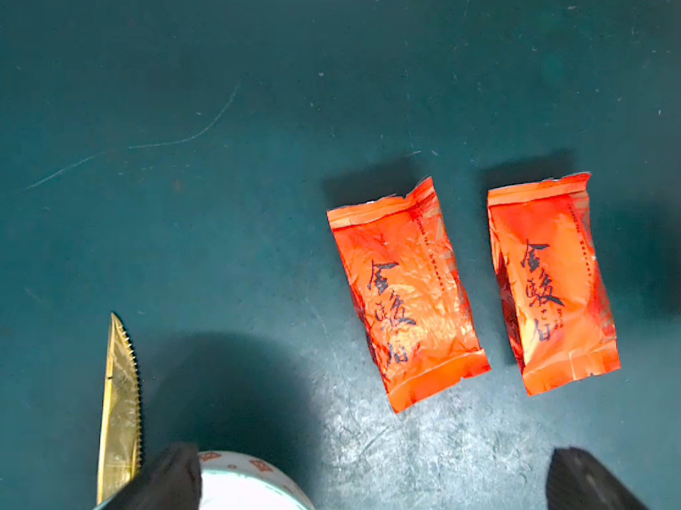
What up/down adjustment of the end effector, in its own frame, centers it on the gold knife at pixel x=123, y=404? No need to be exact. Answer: It's 9 cm down in the gripper's frame.
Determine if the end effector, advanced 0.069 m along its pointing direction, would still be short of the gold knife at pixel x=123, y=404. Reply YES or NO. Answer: YES
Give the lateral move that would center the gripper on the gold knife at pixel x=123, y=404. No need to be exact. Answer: Should be 12 cm left.
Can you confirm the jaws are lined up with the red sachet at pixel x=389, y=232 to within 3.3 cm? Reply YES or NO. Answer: YES
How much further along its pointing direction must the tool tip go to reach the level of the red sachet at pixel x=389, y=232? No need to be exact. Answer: The red sachet at pixel x=389, y=232: 12 cm.
